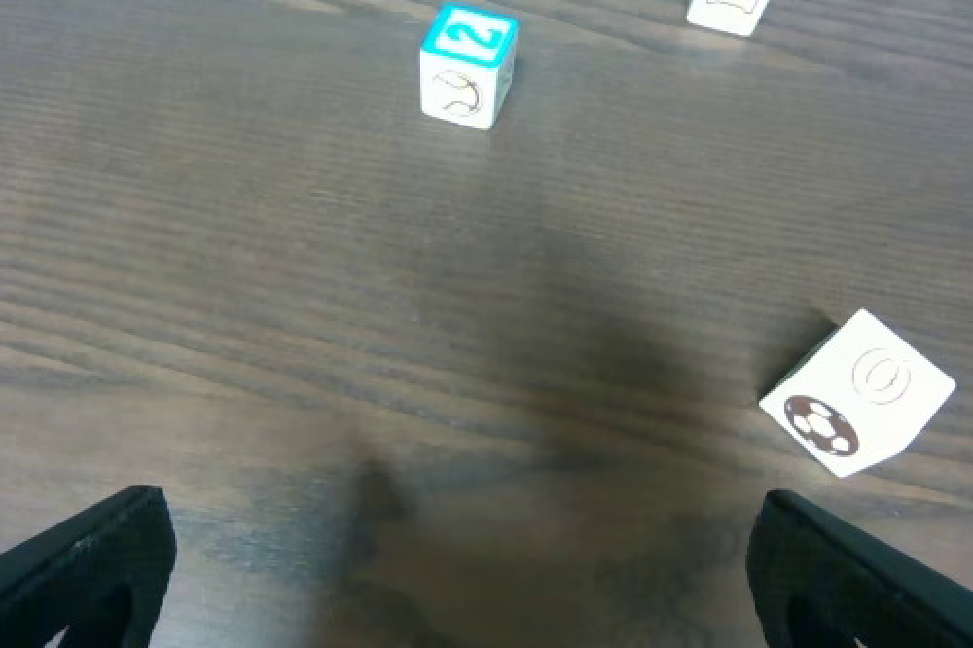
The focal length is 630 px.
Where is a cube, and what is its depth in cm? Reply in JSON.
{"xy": [471, 41], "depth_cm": 22.5}
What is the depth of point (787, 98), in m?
0.260
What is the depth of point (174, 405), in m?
0.190
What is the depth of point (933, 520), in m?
0.178
